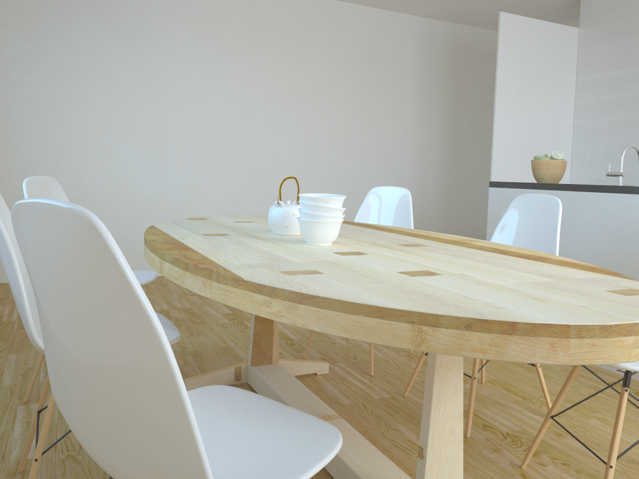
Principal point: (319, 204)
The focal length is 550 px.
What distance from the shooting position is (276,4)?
525cm

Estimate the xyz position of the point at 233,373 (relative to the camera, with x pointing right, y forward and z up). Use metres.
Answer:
(-0.38, 2.43, -0.74)

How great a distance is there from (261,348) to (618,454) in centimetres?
143

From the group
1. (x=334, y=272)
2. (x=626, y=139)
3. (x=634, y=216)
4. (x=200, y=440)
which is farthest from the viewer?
(x=626, y=139)

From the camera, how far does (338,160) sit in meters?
5.65

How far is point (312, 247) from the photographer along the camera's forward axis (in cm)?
168

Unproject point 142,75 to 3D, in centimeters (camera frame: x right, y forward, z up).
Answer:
(-153, 477, 111)

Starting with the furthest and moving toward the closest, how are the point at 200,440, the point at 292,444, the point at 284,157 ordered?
the point at 284,157, the point at 292,444, the point at 200,440

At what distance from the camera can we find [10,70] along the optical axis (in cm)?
434

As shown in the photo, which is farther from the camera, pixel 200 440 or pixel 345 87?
pixel 345 87

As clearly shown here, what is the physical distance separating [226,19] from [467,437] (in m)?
4.19

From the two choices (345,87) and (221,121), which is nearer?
(221,121)

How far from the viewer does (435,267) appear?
1.37 m

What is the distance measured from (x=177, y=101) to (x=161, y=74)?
268mm

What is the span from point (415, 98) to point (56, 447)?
16.3 ft

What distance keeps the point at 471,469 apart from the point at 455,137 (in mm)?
4869

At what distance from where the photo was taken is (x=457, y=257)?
156cm

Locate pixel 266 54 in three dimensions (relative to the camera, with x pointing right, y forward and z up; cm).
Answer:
(-50, 524, 143)

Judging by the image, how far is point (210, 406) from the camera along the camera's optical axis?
1134 mm

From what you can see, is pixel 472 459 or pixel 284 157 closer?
pixel 472 459

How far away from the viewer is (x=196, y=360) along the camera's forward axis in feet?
9.05

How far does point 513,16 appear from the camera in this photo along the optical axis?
4.77 metres

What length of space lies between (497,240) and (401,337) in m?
1.72
